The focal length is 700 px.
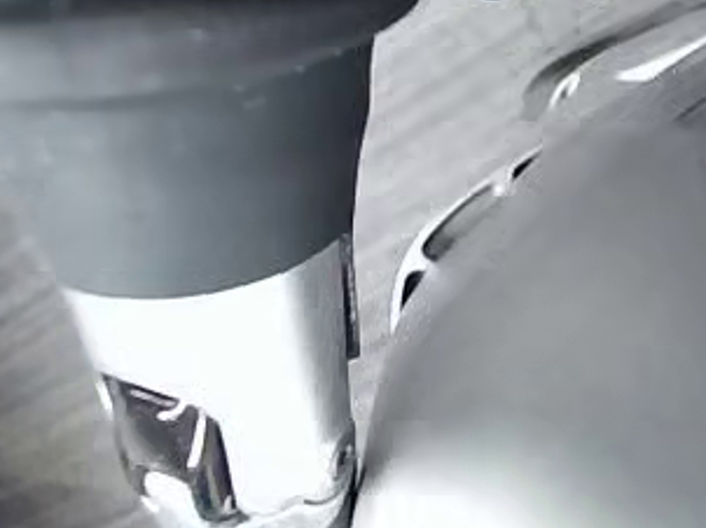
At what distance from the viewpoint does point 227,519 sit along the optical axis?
84 millimetres

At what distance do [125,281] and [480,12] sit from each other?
2.126 feet

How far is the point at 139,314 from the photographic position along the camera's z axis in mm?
69

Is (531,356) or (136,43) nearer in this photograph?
(136,43)

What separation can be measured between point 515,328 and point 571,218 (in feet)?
0.10

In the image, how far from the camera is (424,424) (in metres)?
0.09

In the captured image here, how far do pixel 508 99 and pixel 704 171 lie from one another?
57.5 centimetres

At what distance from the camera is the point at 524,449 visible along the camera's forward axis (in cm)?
7.9

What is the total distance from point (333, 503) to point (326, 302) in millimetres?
26

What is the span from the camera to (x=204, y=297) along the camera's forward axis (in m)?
0.07

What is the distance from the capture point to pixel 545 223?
12.0cm

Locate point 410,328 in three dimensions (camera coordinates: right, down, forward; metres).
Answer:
(0.010, 0.011, 0.122)

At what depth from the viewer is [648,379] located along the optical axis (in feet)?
0.26

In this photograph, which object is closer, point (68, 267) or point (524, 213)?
point (68, 267)

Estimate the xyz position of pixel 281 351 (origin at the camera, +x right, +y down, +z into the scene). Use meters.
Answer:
(-0.006, 0.008, 0.067)

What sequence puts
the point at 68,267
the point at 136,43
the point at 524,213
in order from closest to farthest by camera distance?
the point at 136,43 < the point at 68,267 < the point at 524,213

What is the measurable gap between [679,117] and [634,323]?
7.3 centimetres

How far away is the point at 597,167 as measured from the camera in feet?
0.41

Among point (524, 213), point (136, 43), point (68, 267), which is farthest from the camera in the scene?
point (524, 213)

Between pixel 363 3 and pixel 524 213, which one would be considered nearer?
pixel 363 3

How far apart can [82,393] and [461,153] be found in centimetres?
70.5

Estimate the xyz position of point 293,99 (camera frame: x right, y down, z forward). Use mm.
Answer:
(-4, -12, 53)

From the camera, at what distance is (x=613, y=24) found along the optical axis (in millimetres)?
597
